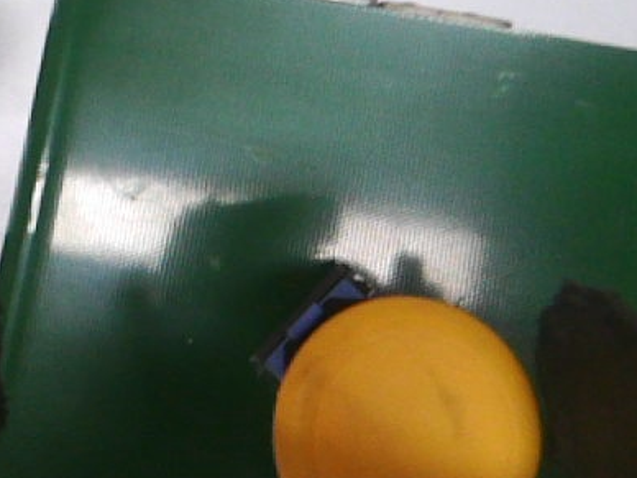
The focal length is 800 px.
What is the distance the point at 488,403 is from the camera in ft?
0.42

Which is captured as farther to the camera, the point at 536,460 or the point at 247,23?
the point at 247,23

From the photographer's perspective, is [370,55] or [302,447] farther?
[370,55]

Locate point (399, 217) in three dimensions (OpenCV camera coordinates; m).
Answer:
(0.019, -0.005, 0.191)

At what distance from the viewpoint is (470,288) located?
192 mm

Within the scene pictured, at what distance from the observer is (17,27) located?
0.832 feet

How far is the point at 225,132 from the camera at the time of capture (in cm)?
18.8

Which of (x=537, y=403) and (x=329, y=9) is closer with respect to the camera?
(x=537, y=403)

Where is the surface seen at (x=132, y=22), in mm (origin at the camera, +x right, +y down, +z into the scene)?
(-44, -52, 187)

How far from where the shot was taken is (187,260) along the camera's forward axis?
0.19 m

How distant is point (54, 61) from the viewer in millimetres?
189

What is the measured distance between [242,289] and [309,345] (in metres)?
0.06

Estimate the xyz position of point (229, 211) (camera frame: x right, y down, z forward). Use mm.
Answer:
(-21, -7, 189)

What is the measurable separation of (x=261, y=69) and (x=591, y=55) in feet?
0.26

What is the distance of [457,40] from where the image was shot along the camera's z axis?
7.51 inches

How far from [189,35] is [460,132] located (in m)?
0.07

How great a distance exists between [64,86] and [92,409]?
0.08 metres

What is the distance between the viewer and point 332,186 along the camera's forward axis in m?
0.19

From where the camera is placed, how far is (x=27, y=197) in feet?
0.62

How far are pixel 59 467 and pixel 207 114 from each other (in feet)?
0.29
